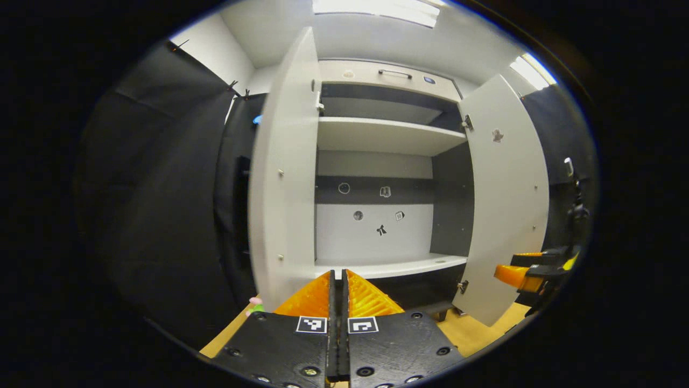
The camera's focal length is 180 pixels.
<question>Pixel <379, 303> closer than pixel <379, 259>? Answer yes or no.</question>
<answer>Yes.</answer>
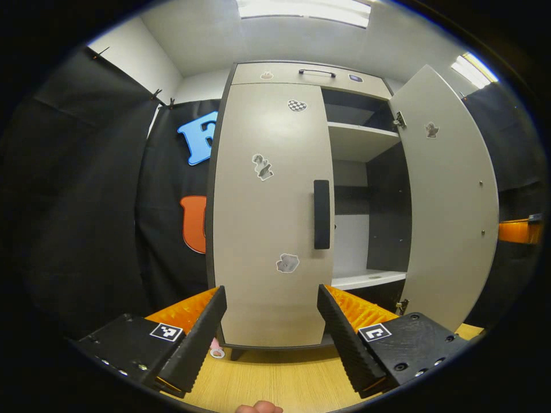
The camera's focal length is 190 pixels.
<question>Pixel <275, 338> closer than pixel <157, 206>? Answer yes or no.</question>
<answer>Yes.</answer>
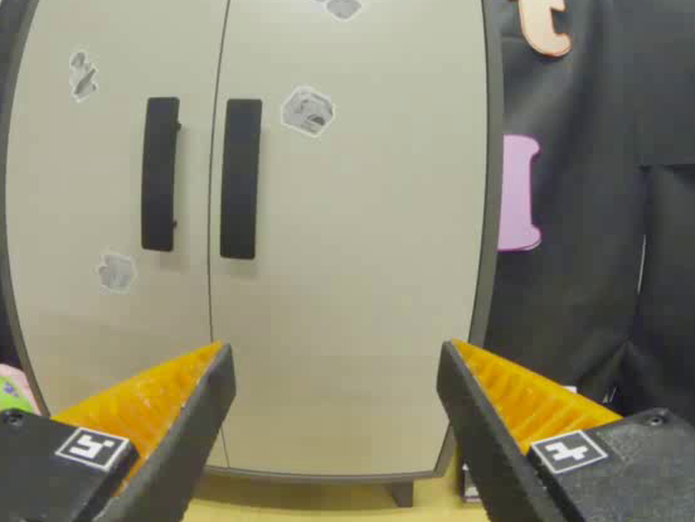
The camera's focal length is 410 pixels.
<question>Pixel <73, 28> closer than pixel <601, 241>? Answer yes or no.</question>
<answer>Yes.</answer>
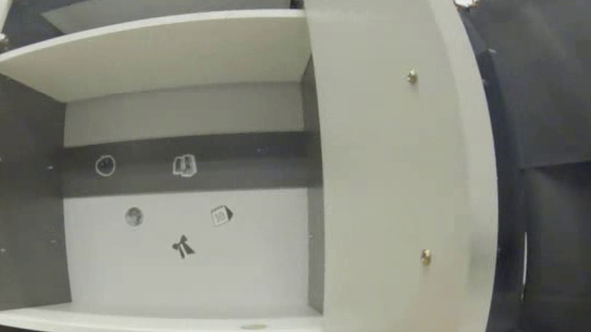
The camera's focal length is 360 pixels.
<question>Pixel <488, 82> closer than pixel <234, 63>? Answer yes or no.</question>
<answer>No.</answer>
